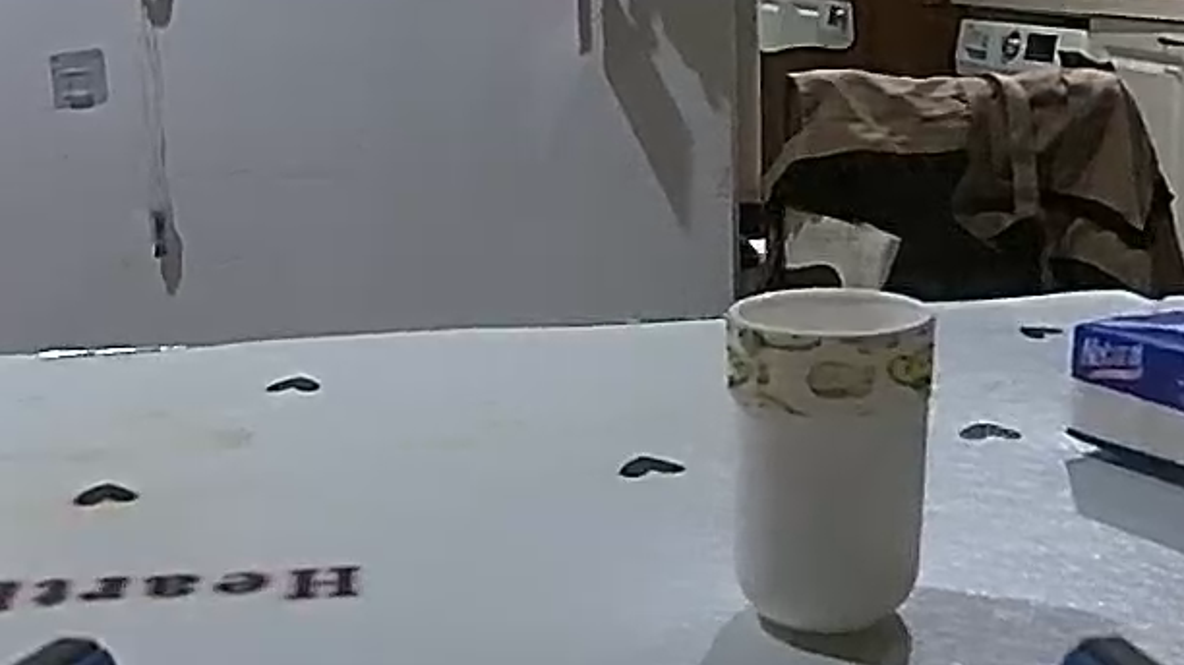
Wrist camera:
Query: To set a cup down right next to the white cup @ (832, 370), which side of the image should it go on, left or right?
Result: right
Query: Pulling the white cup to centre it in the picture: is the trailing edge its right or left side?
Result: right
